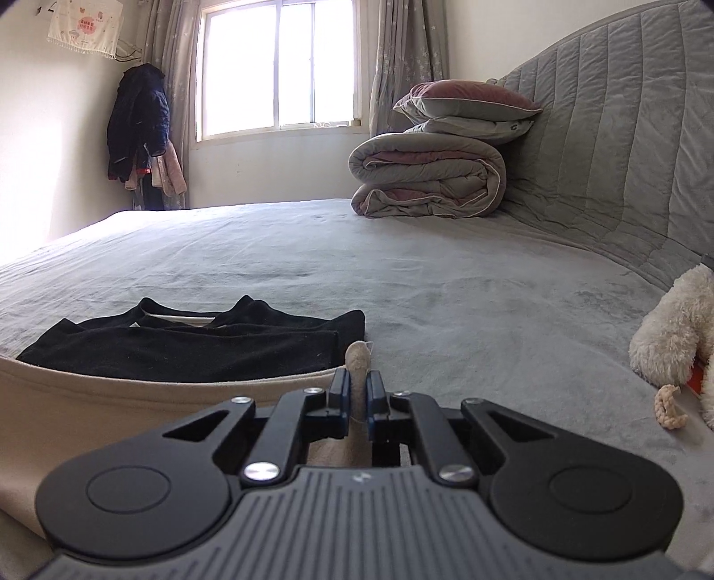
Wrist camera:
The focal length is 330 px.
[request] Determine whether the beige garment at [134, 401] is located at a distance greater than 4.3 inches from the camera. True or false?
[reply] True
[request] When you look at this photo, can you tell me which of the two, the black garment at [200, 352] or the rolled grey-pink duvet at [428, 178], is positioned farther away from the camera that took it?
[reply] The rolled grey-pink duvet
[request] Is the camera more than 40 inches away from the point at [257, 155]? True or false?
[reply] True
